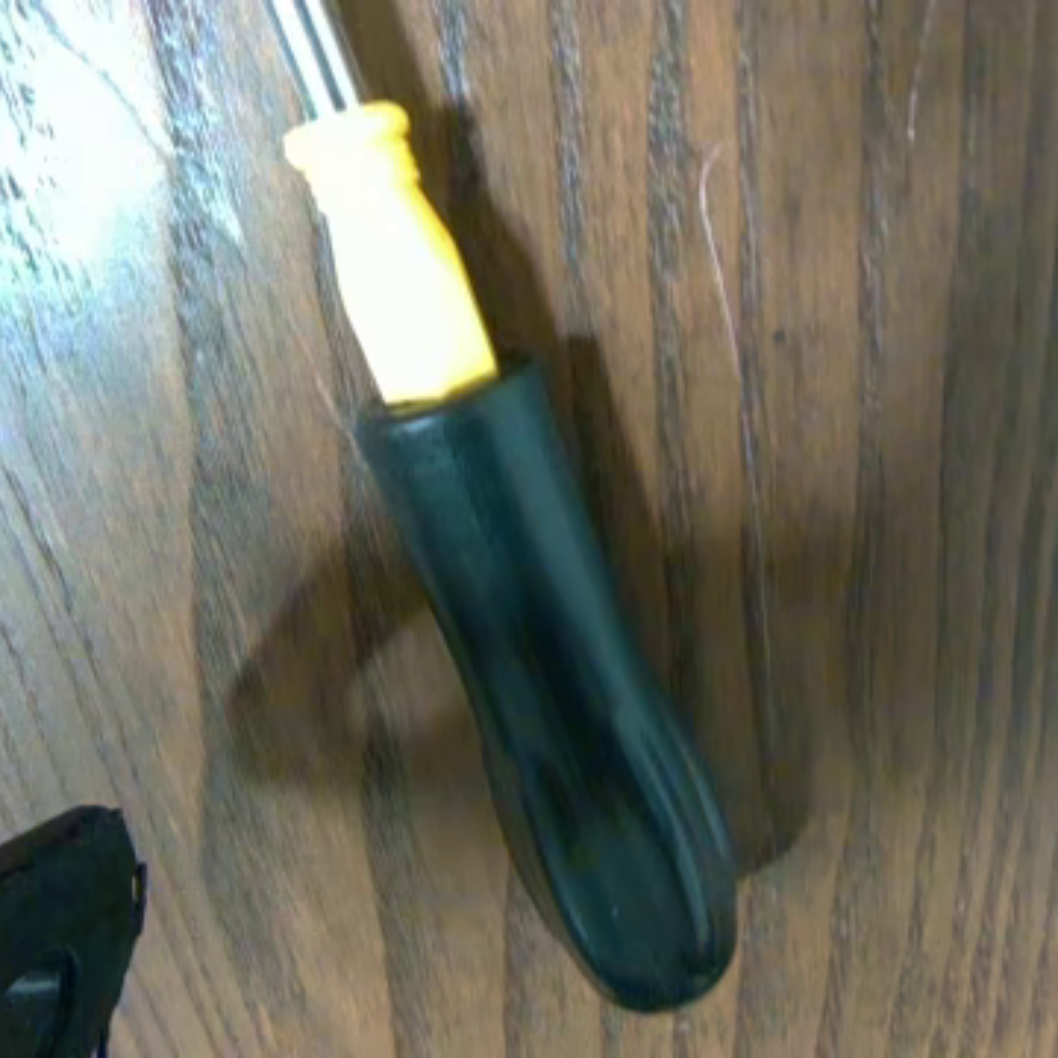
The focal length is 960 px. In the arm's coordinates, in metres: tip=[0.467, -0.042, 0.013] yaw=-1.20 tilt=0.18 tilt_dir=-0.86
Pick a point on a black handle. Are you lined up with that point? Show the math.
Black handle: pixel (609, 812)
Where the gripper would land: (593, 854)
Error right in the image ≈ 0.002 m
Error up in the image ≈ 0.005 m
Image right, in the arm's axes = (cos(yaw), sin(yaw)) = (cos(-1.20), sin(-1.20)) = (0.362, -0.932)
Image up, in the arm's axes = (-sin(yaw), cos(yaw)) = (0.932, 0.362)
Move = error right × image right + error up × image up = 0.002 × (0.362, -0.932) + 0.005 × (0.932, 0.362) = (0.005, 0.000) m
Goal = tip + move = (0.467, -0.042) + (0.005, 0.000) = (0.472, -0.042) m
Length of the move = √(0.005² + 0.000²) = 0.005 m
Lined up (within 0.02 m)? 0.005 < 0.02, so yes
